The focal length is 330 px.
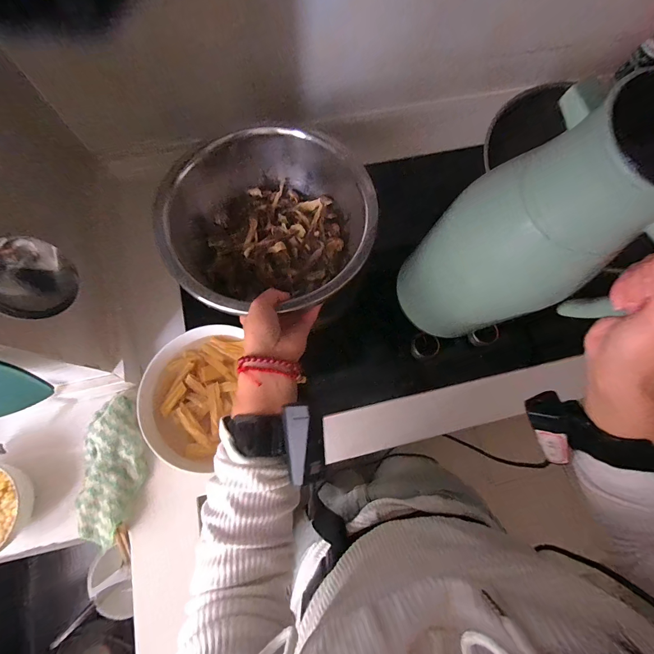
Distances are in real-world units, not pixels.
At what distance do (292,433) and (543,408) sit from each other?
232mm

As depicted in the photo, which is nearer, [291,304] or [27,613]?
[291,304]

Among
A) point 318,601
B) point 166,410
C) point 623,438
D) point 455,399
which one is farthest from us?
point 455,399

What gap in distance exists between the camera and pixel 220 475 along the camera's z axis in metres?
0.29

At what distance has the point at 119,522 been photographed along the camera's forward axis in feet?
1.47

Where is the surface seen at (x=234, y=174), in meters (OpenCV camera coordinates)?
(-0.139, -0.229, 0.489)

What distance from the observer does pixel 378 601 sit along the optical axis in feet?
0.72

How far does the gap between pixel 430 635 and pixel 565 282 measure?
0.907ft

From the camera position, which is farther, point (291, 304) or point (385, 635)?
point (291, 304)

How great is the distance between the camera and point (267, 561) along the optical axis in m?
0.27

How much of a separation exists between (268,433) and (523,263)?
0.28 metres

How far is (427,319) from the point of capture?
0.45m

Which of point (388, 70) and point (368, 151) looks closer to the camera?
point (388, 70)

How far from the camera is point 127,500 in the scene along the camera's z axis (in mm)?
461

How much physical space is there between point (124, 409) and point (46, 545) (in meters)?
0.22

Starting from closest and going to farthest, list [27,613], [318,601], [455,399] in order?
1. [318,601]
2. [455,399]
3. [27,613]

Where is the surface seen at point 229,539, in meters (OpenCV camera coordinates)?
(-0.079, 0.172, 0.263)

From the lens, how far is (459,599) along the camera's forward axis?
0.21 m

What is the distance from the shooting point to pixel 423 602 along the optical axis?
0.682ft

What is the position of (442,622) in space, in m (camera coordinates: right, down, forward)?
(0.069, 0.177, 0.195)

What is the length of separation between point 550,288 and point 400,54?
1.818ft

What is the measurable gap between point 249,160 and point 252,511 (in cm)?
45.5

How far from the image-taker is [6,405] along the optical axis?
1.123 ft
